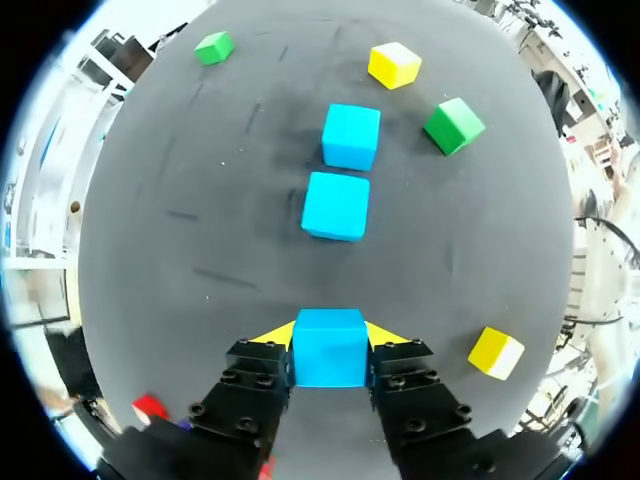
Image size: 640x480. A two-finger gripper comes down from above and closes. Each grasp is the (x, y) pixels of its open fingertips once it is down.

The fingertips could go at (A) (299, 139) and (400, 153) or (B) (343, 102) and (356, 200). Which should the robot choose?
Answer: A

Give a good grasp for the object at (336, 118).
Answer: [[310, 140], [389, 151]]

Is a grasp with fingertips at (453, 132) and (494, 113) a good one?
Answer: No

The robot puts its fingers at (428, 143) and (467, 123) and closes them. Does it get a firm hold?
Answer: Yes

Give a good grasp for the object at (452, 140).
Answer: [[424, 138], [476, 138]]

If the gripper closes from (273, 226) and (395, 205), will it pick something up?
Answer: Yes

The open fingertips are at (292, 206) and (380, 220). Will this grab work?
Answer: Yes

